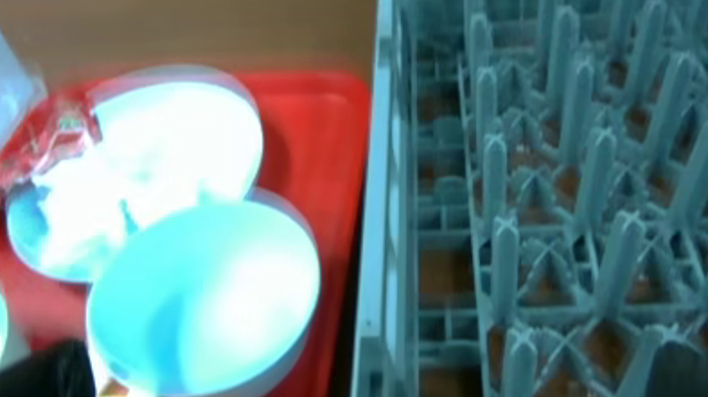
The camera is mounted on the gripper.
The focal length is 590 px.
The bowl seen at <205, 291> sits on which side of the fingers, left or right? left
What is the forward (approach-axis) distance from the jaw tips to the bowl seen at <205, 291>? 21.3 centimeters
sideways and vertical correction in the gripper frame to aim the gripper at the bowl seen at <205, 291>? left 10.1 centimeters, then down 15.0 centimeters
